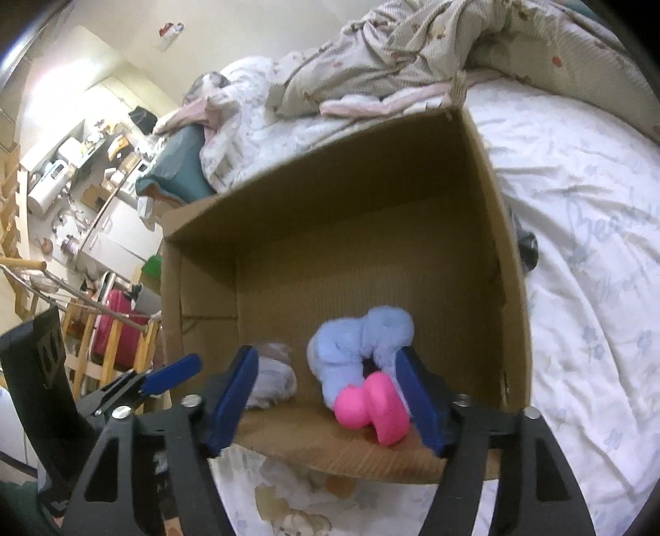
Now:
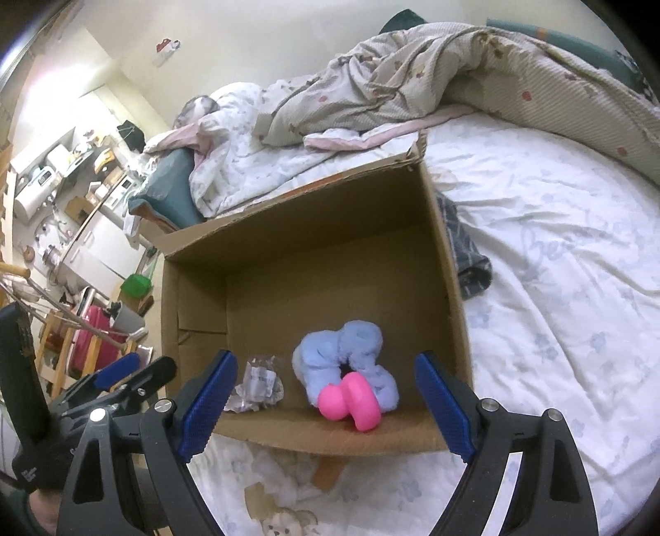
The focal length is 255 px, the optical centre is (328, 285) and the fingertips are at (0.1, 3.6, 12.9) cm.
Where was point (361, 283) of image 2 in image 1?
[389, 261]
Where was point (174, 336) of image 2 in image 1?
[176, 324]
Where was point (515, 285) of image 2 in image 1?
[562, 267]
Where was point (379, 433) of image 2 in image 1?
[406, 448]
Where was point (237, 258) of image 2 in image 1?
[245, 234]
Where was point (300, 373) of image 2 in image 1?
[316, 370]
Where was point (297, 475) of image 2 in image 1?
[311, 477]
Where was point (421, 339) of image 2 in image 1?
[459, 329]
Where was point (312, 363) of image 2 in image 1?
[329, 358]
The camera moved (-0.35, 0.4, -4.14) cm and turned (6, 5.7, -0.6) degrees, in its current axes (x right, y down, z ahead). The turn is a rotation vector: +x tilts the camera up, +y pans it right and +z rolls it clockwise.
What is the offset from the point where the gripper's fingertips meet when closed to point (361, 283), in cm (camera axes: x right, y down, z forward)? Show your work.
Same point in image 1: (389, 261)
Lens distortion: small
Without the rotation = (389, 261) rotated by (-6, -5.7, 0.6) degrees = (363, 288)
Parallax in y = 288 - 283 = 5 px, too small to triangulate
Estimated depth ~ 25.7 cm
Right of the camera = (x - centre x) * depth / focal length = (361 - 328) * 25.7 / 255 = 3.3 cm
Down from the camera = (y - centre y) * depth / focal length = (283 - 285) * 25.7 / 255 = -0.2 cm
From the fingertips = (right, down, depth) - fingertips = (3.3, -0.2, 25.7) - (0.1, 3.6, 12.9) = (3.2, -3.8, 12.8) cm
Would the fingertips close on that exact spot? no
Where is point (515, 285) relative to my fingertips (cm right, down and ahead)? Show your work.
Same point in image 1: (562, 267)
Lens distortion: too large to triangulate
Estimated depth ~ 22.1 cm
Right of the camera ~ 20.3 cm
Down from the camera ~ -0.1 cm
From the fingertips = (right, down, depth) - fingertips = (20.3, -0.1, 22.1) - (0.1, 3.6, 12.9) = (20.2, -3.7, 9.2) cm
Would the fingertips close on that exact spot? no
